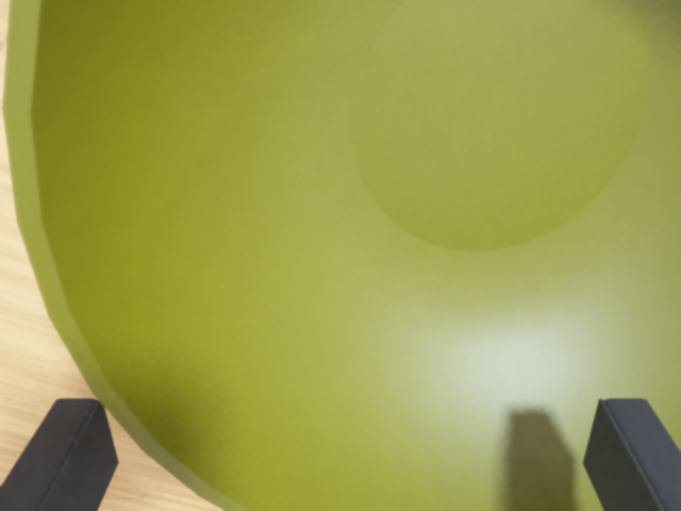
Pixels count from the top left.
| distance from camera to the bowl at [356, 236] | 139 millimeters |
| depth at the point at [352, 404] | 136 millimeters |
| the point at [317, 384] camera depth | 133 millimeters |
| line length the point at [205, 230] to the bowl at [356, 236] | 39 millimeters |
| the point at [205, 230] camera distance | 114 millimeters |
